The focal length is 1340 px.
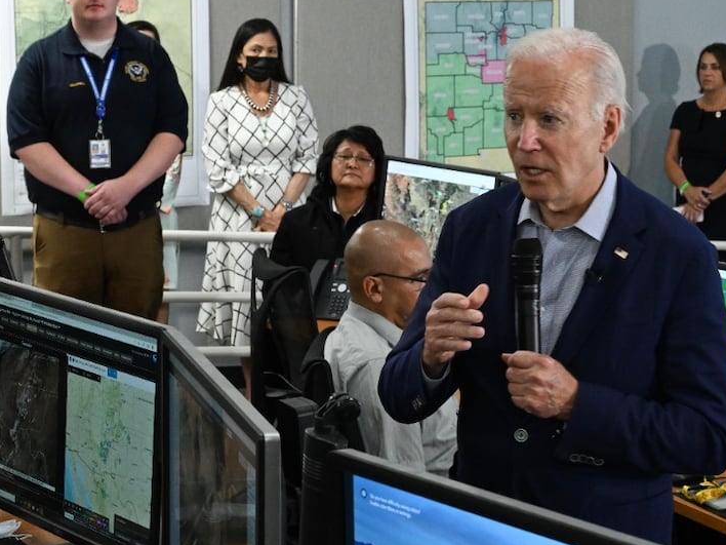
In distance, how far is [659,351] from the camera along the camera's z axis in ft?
6.95

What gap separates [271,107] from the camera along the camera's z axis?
19.8 feet

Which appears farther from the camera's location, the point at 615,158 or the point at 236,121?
the point at 615,158

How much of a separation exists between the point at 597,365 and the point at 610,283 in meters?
0.13

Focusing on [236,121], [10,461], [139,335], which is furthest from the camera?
[236,121]

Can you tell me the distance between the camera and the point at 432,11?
7.13 m

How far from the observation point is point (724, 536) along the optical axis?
344cm

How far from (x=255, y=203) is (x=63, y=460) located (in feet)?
12.3

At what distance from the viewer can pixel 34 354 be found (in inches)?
92.3

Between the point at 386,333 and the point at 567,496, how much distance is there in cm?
107

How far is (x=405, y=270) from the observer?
319 cm

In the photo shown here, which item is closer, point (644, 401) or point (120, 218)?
point (644, 401)

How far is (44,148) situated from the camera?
460 centimetres

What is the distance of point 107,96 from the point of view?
4.64 m

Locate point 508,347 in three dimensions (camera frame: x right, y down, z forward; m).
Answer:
(0.23, 0.12, 2.16)

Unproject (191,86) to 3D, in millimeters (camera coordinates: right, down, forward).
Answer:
(-850, -918, 6658)

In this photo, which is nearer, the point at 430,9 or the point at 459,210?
the point at 459,210

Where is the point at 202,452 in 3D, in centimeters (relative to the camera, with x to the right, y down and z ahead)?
(-22, 25, 186)

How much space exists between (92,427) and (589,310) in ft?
2.73

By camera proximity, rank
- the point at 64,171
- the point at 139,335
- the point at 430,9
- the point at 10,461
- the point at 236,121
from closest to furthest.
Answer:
1. the point at 139,335
2. the point at 10,461
3. the point at 64,171
4. the point at 236,121
5. the point at 430,9

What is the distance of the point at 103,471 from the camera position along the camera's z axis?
220cm

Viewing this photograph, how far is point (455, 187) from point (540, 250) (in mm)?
2380

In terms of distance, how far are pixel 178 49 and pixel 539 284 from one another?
4800mm
